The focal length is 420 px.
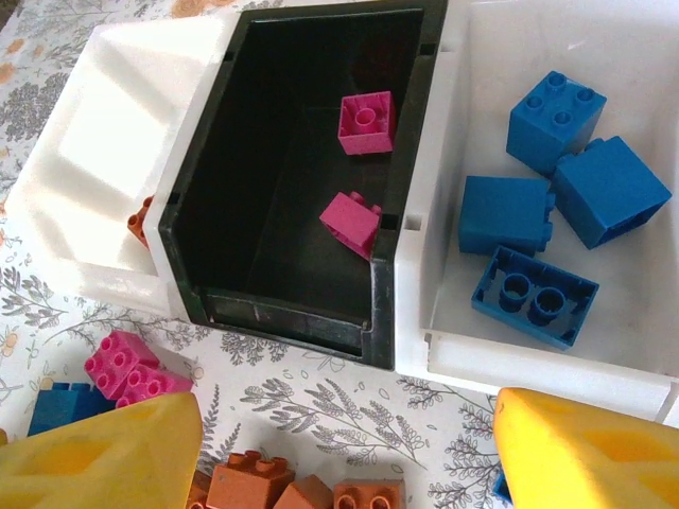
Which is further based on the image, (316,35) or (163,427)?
(316,35)

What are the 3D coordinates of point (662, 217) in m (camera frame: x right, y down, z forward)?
(0.162, -0.018, 0.207)

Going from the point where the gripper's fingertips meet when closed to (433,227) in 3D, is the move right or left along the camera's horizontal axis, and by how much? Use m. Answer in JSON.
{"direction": "right", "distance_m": 0.038}

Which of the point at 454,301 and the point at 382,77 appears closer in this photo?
the point at 454,301

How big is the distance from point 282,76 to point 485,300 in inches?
7.42

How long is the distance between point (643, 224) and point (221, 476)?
248 millimetres

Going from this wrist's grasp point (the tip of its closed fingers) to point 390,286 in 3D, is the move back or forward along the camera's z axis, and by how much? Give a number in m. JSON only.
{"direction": "forward", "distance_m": 0.077}

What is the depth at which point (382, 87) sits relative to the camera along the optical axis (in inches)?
10.32

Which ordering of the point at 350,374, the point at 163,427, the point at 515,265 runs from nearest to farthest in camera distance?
the point at 163,427, the point at 515,265, the point at 350,374

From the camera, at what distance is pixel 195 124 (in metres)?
0.22

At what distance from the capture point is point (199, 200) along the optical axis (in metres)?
0.22

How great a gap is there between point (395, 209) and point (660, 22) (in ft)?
0.47

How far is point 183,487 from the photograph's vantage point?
0.279 feet

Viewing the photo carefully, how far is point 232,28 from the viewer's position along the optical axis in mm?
240

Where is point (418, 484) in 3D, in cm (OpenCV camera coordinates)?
(3.8, 11.4, 20.4)

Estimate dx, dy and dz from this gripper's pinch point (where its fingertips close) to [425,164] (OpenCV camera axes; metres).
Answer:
(0.034, -0.073, 0.080)

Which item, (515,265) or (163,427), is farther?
(515,265)

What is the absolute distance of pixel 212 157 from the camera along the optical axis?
8.73 inches

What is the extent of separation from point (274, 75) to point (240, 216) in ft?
0.31

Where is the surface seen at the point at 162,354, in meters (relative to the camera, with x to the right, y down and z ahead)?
(-0.119, 0.067, 0.273)

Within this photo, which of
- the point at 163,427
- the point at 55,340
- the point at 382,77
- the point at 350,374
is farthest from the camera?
the point at 55,340

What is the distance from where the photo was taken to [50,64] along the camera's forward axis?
1.418 feet

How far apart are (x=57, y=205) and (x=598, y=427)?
0.31m

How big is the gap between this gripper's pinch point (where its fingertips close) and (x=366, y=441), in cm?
14.0

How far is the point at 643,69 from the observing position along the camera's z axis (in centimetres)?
19.7

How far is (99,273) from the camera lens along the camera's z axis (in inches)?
9.96

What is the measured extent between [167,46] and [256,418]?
9.64 inches
